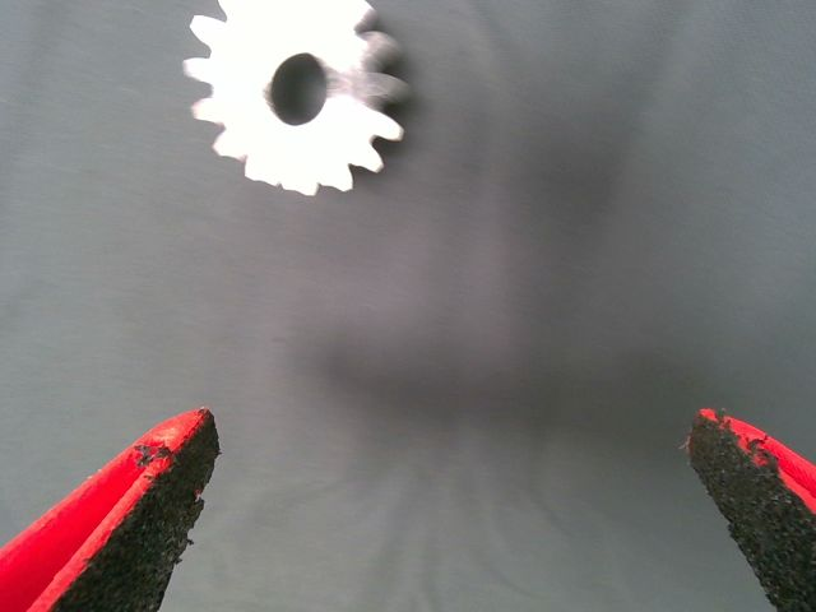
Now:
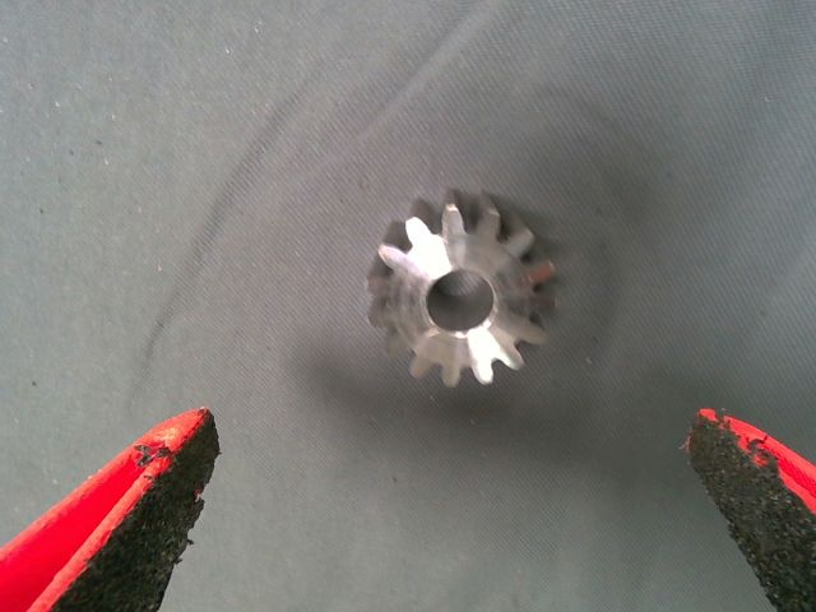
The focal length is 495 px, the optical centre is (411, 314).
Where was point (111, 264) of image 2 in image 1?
out of view
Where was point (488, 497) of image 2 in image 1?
[380, 360]
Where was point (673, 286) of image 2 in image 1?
[545, 103]
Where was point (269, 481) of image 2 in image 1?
[149, 353]
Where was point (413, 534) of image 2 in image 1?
[308, 407]
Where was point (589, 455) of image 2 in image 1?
[479, 306]
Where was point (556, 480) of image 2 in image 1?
[448, 335]
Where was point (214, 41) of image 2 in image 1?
out of view
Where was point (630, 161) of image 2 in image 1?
out of view
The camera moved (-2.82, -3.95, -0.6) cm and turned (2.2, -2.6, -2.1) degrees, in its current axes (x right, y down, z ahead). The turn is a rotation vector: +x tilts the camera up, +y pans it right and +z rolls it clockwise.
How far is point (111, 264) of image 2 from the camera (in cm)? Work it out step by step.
Match in image 1: out of view, so can't triangulate
Depth ≈ 13.5 cm
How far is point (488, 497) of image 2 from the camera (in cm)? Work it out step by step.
Match in image 1: (380, 360)
Lens distortion: small
Without the rotation = (380, 360) rotated by (-2.2, 2.6, 2.1) degrees = (400, 378)
Disparity in y = 378 - 497 = -119 px
Pixels from centre = 378 - 314 = 64 px
Depth = (focal length × move down - pixels from centre × move ahead) / disparity = (495 × (-3.95) - 64 × (-0.6)) / (-119) = (-1955.25 - (-38.4)) / (-119) = -1916.85 / (-119) = 16.1 cm
